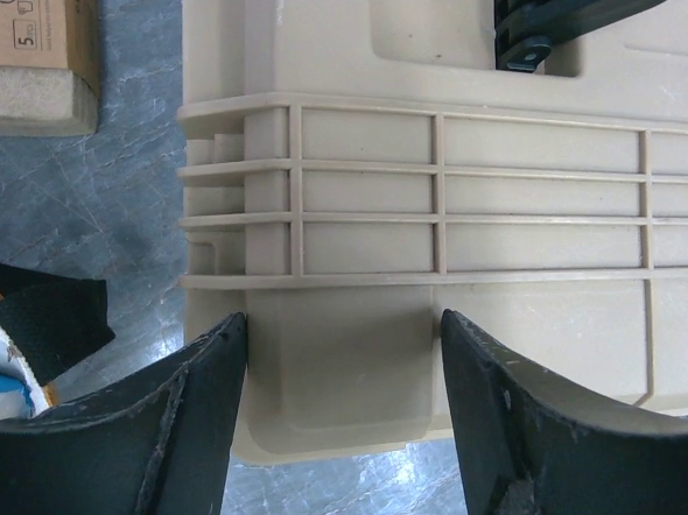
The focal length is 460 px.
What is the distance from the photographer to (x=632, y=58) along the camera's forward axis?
0.17 metres

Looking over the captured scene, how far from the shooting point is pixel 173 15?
34.0cm

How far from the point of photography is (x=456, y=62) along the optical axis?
6.77 inches

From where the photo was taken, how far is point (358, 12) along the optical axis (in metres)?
0.14

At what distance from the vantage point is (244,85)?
158mm

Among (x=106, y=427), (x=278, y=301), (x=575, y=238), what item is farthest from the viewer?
(x=575, y=238)

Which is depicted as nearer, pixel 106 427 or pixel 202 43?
pixel 106 427

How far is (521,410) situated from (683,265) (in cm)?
13.8

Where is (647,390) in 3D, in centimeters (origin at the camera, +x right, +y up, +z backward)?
(11.6, -5.1, -17.0)

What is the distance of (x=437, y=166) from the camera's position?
148mm

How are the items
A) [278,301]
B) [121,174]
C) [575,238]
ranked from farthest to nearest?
[121,174]
[575,238]
[278,301]

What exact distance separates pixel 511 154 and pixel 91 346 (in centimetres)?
17.9

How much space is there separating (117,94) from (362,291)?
0.28 meters

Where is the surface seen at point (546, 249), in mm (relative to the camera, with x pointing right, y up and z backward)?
(71, 3, -158)

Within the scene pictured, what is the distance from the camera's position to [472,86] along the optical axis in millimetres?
152

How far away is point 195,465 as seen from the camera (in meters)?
0.10

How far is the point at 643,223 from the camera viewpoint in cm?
16.6

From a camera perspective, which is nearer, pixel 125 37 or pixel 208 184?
pixel 208 184

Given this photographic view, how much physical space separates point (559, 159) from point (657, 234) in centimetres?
5.1

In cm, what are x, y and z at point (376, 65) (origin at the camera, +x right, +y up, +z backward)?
(1.0, 6.1, -14.5)

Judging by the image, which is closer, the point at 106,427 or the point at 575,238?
the point at 106,427

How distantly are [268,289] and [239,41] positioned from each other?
0.289ft
